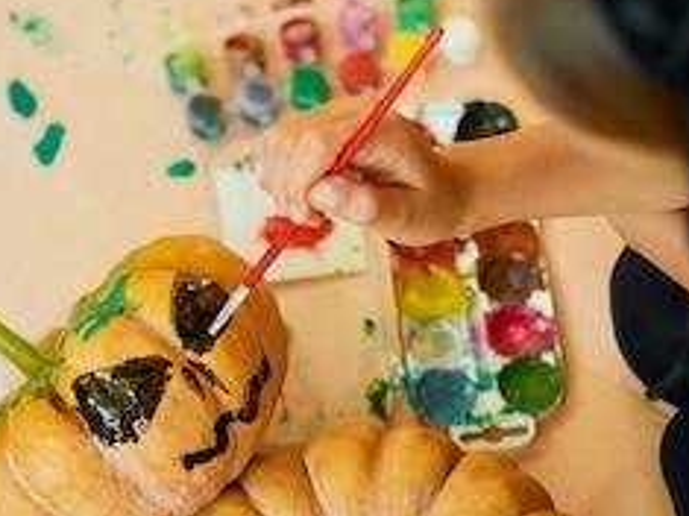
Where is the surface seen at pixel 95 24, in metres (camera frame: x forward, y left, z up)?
(1.31, 0.21, 0.19)

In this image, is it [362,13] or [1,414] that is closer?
[1,414]

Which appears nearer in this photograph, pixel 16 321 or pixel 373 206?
pixel 373 206

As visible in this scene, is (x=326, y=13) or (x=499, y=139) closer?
(x=499, y=139)

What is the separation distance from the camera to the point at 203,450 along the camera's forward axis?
0.98 m

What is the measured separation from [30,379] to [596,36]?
561 millimetres

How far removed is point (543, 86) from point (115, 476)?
1.56 feet

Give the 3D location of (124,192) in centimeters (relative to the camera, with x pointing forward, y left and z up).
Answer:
(125, 17, 5)

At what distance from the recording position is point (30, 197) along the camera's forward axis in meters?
1.25

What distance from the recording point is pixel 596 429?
1.15m

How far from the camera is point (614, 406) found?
3.78 ft

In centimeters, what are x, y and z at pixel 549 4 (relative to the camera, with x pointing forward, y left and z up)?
(57, -7, 9)

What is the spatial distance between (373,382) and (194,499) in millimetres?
210

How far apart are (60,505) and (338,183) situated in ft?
0.92

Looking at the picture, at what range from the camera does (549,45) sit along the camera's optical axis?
0.57 m

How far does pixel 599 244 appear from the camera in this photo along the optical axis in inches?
47.0

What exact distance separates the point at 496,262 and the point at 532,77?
0.58 m

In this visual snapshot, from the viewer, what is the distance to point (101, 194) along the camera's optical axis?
1.25 metres

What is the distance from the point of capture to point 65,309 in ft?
4.01

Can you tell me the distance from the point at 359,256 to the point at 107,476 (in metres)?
0.31

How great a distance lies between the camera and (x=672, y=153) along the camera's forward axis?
1.96 feet
